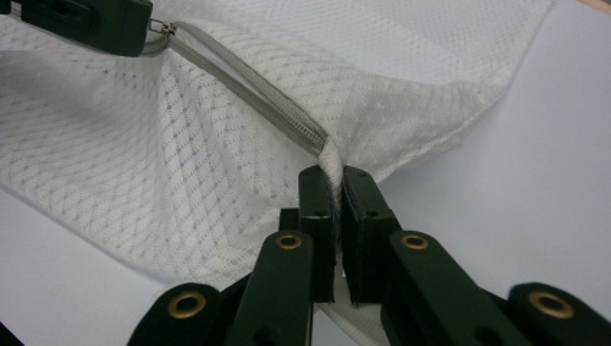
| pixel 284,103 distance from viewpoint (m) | 0.114 |
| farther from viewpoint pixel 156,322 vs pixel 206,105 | pixel 206,105 |
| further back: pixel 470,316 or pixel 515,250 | pixel 515,250 |
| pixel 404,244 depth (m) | 0.068 |
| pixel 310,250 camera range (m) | 0.067 |
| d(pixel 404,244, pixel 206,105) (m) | 0.110 |
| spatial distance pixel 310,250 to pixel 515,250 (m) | 0.155 |
